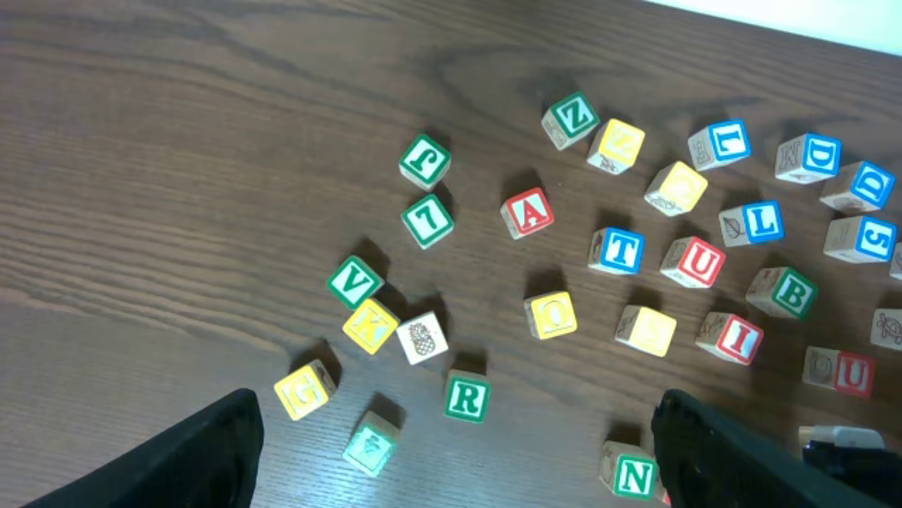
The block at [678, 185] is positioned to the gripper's right.
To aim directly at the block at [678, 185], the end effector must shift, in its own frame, down.
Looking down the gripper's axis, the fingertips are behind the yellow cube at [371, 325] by 20.8 cm.
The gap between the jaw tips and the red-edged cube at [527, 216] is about 26.7 cm.
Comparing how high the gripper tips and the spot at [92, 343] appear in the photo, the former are lower.
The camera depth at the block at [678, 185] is 35.5 cm.
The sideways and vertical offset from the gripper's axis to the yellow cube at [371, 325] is 6.0 cm left and 12.2 cm down.
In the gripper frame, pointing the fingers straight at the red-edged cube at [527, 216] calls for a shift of 5.6 cm right and 5.5 cm down.
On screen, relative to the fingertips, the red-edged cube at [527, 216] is higher.
